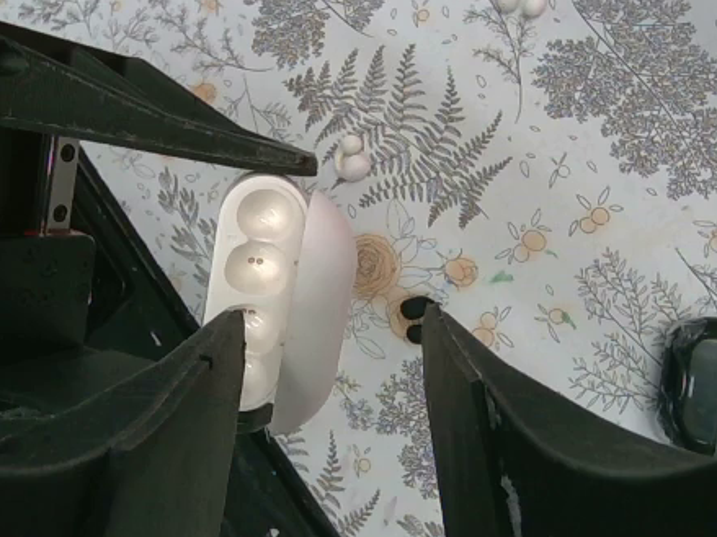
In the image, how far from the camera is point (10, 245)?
0.18 m

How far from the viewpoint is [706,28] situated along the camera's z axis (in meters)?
0.34

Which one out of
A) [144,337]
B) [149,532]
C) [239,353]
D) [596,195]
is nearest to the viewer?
[149,532]

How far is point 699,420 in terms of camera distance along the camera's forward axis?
30.2 centimetres

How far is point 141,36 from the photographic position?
46.8 centimetres

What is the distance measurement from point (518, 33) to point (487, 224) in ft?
0.37

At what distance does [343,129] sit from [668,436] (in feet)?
0.81

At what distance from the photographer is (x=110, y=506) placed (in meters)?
0.07

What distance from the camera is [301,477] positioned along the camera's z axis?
15.44 inches

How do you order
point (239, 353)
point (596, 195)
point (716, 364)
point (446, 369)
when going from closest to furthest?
point (446, 369) < point (239, 353) < point (716, 364) < point (596, 195)

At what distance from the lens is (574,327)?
13.70 inches

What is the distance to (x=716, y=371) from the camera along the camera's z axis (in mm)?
302

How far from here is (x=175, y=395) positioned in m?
0.09

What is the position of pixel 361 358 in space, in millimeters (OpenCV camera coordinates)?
(2, 53, 386)

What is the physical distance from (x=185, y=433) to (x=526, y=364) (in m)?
0.29

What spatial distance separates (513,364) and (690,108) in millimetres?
165

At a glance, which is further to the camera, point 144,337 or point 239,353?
point 144,337

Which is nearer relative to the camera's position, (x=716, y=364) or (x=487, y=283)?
(x=716, y=364)

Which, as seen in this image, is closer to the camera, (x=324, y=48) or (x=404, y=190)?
(x=404, y=190)

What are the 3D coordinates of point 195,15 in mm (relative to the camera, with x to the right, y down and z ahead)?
(-118, -183, 453)

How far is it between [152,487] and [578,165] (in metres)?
0.32

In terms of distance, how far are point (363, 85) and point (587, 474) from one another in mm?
373

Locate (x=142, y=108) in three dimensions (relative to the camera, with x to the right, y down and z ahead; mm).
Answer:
(-53, -39, 154)
